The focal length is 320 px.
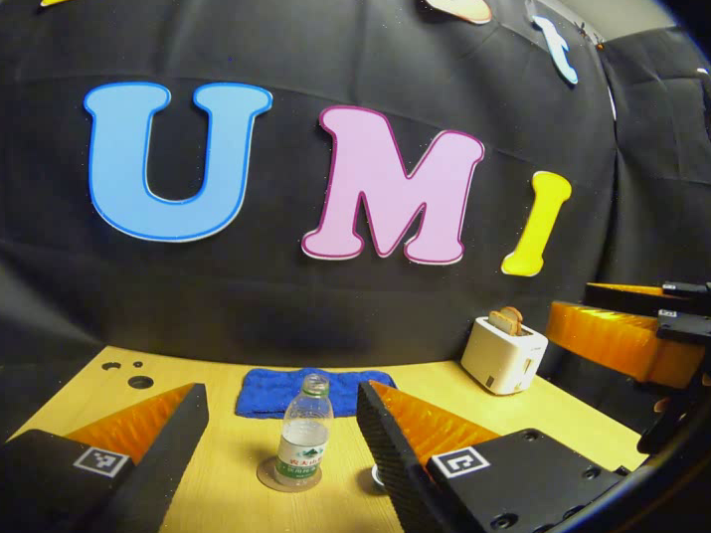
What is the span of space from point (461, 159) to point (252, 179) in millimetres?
427

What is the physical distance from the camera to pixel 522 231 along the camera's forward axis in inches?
28.62

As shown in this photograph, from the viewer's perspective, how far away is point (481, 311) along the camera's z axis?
776 mm

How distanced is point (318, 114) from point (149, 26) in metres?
0.396

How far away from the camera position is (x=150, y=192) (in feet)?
1.447

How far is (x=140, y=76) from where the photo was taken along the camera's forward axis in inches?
14.29

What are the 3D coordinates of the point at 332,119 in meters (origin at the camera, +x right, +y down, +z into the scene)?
(-0.028, -0.290, 0.504)

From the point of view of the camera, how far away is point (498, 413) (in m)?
0.629

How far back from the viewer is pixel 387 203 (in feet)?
1.922

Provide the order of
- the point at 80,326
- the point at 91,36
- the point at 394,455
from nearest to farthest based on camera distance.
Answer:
the point at 394,455 → the point at 91,36 → the point at 80,326

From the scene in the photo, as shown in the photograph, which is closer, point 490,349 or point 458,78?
point 458,78

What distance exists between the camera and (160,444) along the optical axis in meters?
0.079

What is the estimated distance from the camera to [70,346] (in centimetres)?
49.7

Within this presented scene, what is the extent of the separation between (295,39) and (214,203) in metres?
0.381

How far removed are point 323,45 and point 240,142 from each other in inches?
10.61

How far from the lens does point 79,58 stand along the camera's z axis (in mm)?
297

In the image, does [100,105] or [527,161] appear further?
[527,161]

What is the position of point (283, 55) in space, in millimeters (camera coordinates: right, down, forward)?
(-101, -421, 435)

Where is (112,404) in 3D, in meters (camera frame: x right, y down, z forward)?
(-0.431, 0.321, 0.422)

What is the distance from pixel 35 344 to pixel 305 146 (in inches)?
32.18

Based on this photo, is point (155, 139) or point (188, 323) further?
point (188, 323)

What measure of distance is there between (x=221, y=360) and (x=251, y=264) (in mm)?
274

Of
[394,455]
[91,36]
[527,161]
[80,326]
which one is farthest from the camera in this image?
[527,161]
